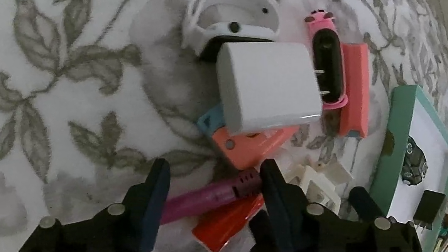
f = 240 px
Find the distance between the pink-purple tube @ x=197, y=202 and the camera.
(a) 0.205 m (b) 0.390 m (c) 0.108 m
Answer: (c) 0.108 m
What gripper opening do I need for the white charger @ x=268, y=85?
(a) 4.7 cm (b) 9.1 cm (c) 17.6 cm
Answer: (a) 4.7 cm
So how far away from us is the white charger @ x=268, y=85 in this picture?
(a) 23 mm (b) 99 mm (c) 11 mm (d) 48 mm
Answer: (b) 99 mm
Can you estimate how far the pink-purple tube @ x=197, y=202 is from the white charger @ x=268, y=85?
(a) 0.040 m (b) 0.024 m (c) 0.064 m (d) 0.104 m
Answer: (c) 0.064 m
